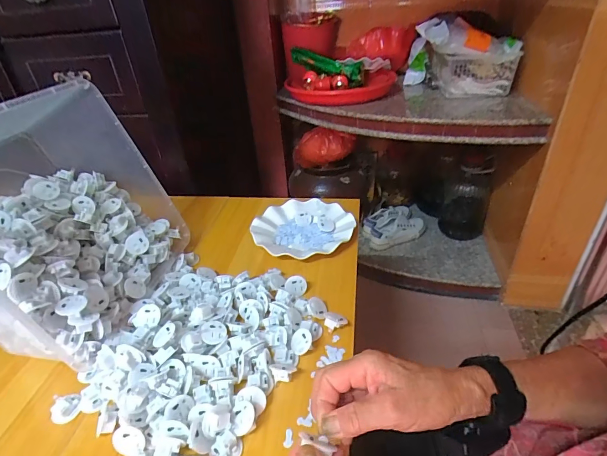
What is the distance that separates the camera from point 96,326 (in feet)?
1.461

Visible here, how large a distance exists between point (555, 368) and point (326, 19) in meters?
1.191

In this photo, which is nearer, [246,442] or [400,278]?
[246,442]

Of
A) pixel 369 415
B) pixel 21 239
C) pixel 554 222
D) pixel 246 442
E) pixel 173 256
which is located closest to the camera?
pixel 369 415

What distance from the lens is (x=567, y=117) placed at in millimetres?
803

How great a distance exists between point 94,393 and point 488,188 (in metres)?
1.240

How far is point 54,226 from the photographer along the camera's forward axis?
50.8 centimetres

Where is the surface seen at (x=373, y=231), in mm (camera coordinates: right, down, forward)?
(258, 13, 1323)

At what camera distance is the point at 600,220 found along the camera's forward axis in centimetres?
94.5

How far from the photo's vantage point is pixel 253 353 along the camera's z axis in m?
0.437

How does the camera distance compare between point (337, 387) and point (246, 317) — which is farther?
point (246, 317)

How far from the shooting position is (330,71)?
1104mm

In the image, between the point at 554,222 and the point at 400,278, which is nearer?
the point at 554,222

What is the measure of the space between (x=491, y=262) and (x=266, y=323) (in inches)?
40.53

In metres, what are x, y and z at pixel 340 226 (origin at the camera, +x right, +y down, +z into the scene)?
(0.068, -0.003, 0.672)

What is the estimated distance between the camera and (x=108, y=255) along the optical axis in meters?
0.538

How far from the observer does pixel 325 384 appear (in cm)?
31.6

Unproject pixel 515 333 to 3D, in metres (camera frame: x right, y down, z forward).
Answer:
(0.614, 0.305, 1.045)

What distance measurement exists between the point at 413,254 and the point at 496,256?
280 millimetres

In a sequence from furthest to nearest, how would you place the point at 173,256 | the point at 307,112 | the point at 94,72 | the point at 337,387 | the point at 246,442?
the point at 307,112, the point at 94,72, the point at 173,256, the point at 246,442, the point at 337,387

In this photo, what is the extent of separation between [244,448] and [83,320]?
9.44 inches

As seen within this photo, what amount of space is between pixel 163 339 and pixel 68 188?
0.308 meters

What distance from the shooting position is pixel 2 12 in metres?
0.760
